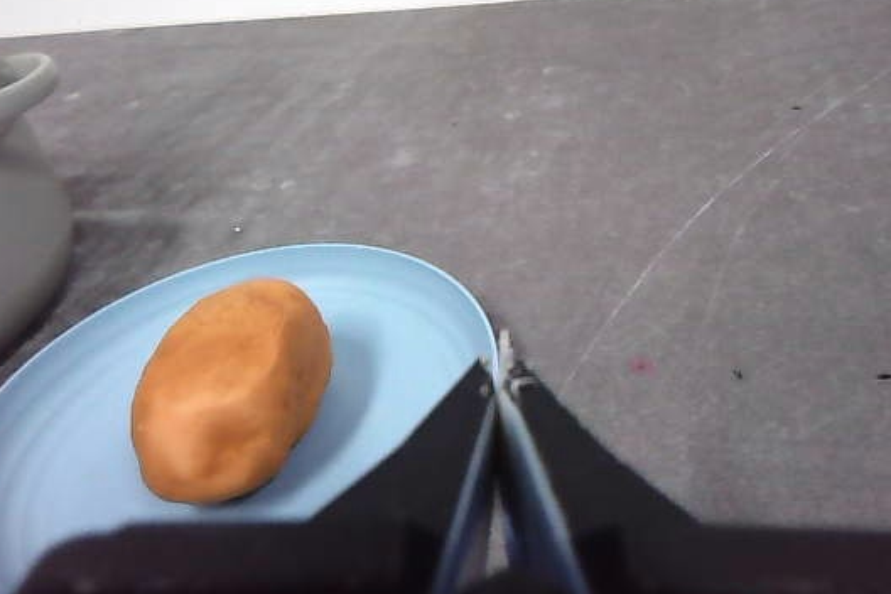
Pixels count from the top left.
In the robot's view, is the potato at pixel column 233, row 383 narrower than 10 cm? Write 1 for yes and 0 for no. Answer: 1
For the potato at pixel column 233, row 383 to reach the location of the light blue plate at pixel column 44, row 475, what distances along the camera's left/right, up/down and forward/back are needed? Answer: 8.5 cm left, 4.3 cm down, 4.2 cm forward
